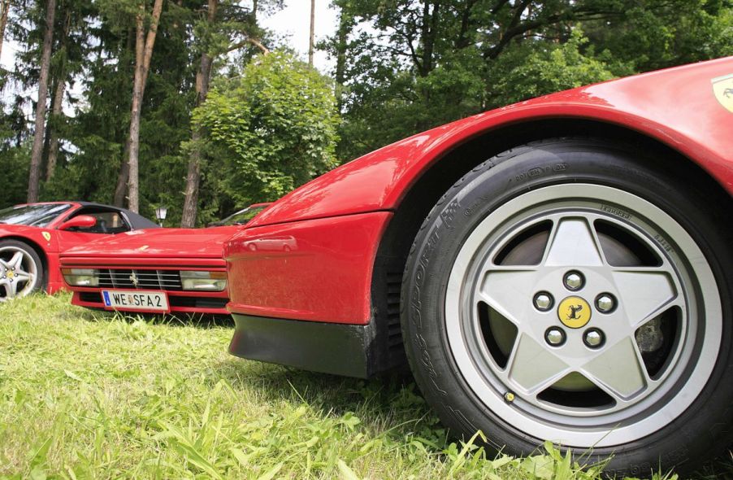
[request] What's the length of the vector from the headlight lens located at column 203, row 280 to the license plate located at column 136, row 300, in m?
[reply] I'd say 0.629 m.
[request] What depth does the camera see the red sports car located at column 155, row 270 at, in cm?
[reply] Roughly 421.6 cm.
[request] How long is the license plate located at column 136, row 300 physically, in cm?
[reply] 51.0 cm.
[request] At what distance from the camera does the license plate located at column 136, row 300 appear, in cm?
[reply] The camera is 429.6 cm from the license plate located at column 136, row 300.
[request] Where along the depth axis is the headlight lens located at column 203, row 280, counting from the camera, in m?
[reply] I'd say 4.109 m.
